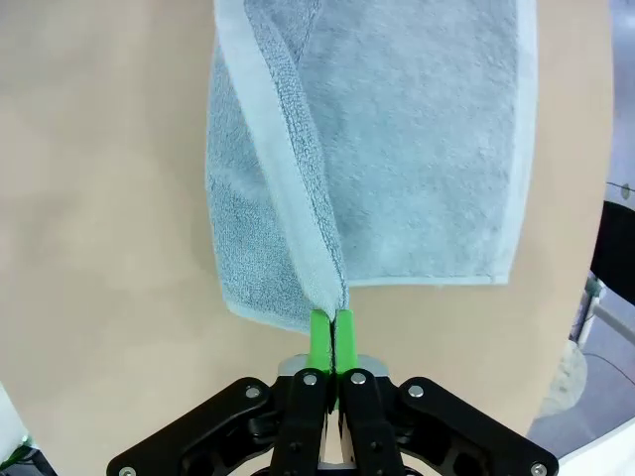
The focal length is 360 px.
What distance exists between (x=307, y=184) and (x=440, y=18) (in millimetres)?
160

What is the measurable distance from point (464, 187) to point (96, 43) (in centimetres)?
26.9

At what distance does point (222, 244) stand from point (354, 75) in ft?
0.419

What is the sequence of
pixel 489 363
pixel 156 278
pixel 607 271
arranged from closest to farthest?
1. pixel 156 278
2. pixel 489 363
3. pixel 607 271

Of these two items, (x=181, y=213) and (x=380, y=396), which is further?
(x=181, y=213)

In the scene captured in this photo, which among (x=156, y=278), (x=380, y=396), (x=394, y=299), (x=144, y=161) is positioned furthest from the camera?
(x=394, y=299)

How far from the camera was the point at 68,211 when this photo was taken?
8.17 inches

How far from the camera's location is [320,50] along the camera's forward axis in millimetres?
195

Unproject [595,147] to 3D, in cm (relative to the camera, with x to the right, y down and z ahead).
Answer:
(23.9, -8.6, 23.7)

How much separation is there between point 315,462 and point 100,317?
9.13 inches

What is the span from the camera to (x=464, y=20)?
0.195m

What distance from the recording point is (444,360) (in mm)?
284

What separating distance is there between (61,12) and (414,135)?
262 mm

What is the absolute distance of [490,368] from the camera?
0.297 metres

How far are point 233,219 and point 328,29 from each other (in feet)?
0.420

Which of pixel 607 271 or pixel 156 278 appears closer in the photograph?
pixel 156 278

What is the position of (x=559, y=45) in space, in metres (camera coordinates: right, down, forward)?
(0.188, -0.158, 0.205)

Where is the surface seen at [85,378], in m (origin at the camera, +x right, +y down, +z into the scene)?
(-0.205, 0.116, 0.252)

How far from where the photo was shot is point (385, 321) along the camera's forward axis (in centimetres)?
26.3

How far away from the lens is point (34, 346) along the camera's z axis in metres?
0.238

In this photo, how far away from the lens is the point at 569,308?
11.39 inches

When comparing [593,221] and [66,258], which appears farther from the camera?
[593,221]

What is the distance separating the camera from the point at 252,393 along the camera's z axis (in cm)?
9.8
